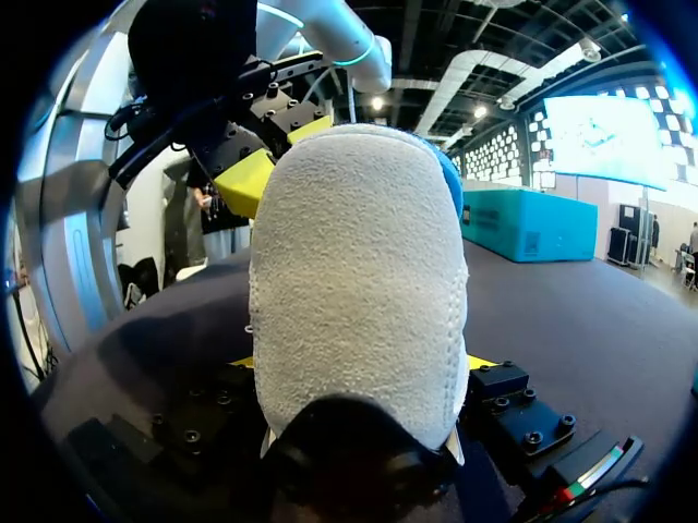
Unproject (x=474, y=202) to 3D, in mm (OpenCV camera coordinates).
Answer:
(291, -173, 536)

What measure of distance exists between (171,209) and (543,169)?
7183 millimetres

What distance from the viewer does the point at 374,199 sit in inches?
2.41

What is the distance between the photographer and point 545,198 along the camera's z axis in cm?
33.0

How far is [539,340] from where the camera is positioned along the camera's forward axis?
0.492 feet

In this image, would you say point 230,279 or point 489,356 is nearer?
point 489,356

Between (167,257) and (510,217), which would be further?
(167,257)

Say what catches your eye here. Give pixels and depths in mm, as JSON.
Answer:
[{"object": "pale suede shoe", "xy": [360, 274], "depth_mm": 58}]

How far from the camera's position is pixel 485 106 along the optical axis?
4366mm

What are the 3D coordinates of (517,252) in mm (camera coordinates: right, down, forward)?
(294, -30, 369)

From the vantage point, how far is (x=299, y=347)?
0.183 ft

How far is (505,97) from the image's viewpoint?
11.721 feet

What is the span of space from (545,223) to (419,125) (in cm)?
711.2

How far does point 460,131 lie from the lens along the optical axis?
572.2 cm

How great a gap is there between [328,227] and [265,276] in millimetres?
24

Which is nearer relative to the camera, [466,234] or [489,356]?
[489,356]

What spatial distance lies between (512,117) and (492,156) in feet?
4.797

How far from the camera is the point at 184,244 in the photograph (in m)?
2.104
